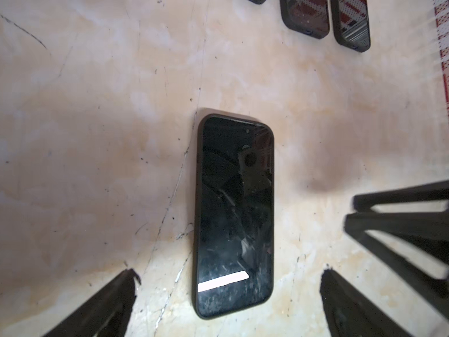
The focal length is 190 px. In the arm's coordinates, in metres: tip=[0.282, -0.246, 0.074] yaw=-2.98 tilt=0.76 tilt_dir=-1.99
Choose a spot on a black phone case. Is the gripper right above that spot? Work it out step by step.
Black phone case: pixel (198, 210)
Going straight down, the gripper lands at: (186, 252)
Offset right in the image ≈ 0.006 m
Offset up in the image ≈ 0.030 m
Image right, in the arm's axes = (cos(yaw), sin(yaw)) = (cos(-2.98), sin(-2.98)) = (-0.987, -0.161)
Image up, in the arm's axes = (-sin(yaw), cos(yaw)) = (0.161, -0.987)
Move = offset right * image right + offset up * image up = 0.006 * (-0.987, -0.161) + 0.030 * (0.161, -0.987) = (-0.001, -0.031) m
Goal = tip + move = (0.282, -0.246) + (-0.001, -0.031) = (0.281, -0.277) m
Length of the move = sqrt((-0.001)^2 + (-0.031)^2) = 0.031 m
Lined up (within 0.02 m)? 0.031 >= 0.02, so no
